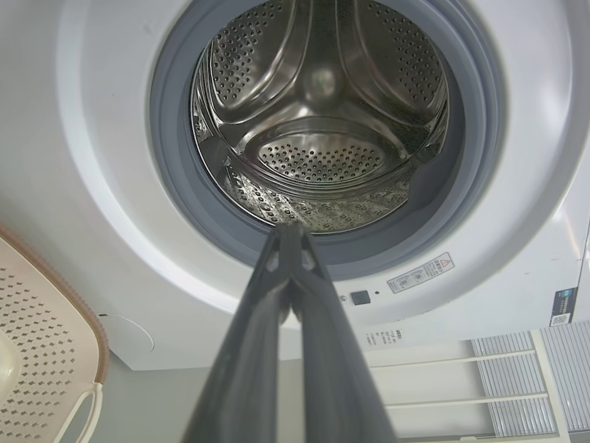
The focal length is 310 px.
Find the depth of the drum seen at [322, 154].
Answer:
I'd estimate 738 millimeters.
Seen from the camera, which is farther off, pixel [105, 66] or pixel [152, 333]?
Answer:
Pixel [152, 333], by depth.
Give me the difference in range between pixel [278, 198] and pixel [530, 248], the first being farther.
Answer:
431 millimeters more distance.
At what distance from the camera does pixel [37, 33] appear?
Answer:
About 258 millimeters from the camera.
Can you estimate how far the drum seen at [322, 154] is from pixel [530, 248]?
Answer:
It comes to 491 millimeters.
